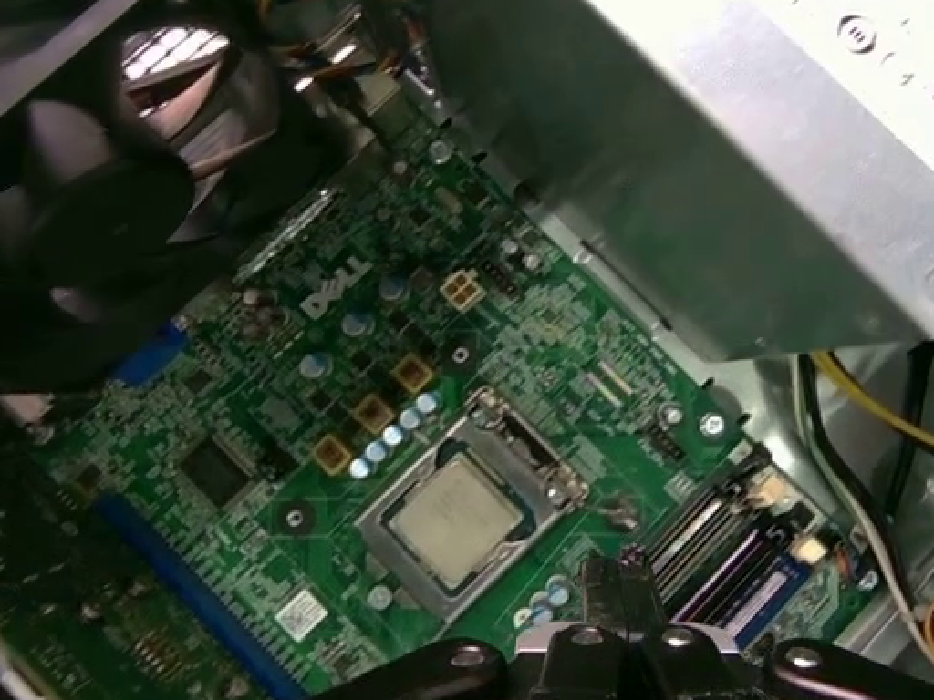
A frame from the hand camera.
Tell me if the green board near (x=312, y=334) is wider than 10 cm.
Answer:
yes
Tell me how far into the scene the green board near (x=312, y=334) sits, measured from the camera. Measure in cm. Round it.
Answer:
About 24 cm.
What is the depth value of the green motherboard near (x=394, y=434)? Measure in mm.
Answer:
Roughly 232 mm.
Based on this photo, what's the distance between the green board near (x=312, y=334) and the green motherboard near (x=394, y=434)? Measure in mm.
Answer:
45 mm
